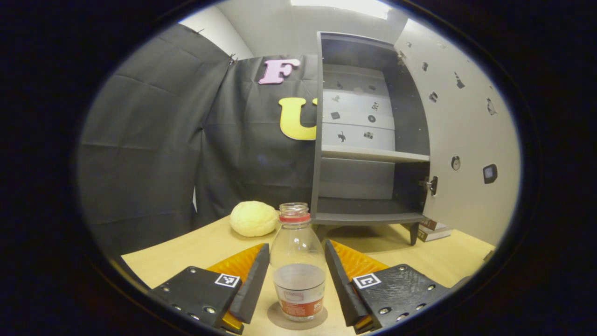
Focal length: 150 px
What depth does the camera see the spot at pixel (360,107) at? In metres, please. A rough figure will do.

roughly 0.64 m

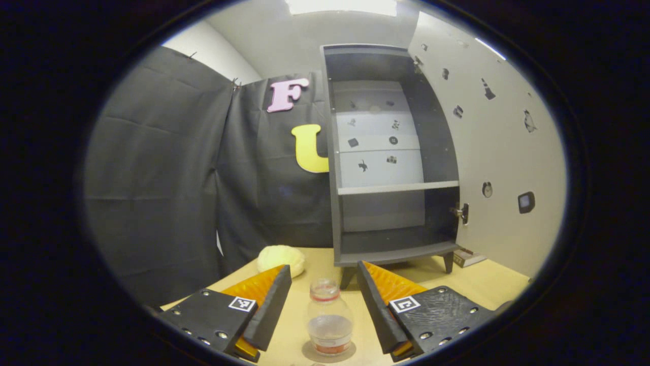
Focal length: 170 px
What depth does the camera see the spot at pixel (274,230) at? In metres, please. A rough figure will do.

roughly 0.88 m

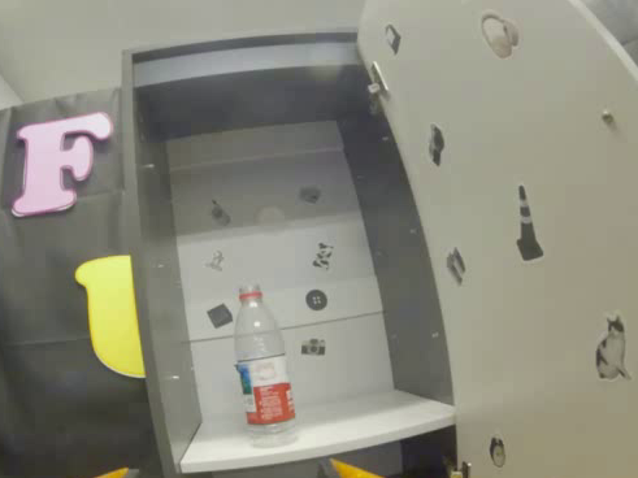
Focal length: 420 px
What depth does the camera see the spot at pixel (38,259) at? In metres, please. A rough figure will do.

roughly 0.49 m

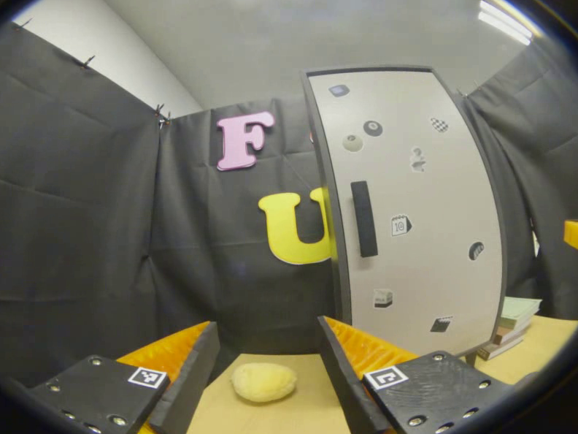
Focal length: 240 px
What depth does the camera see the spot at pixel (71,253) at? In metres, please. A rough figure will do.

roughly 0.57 m

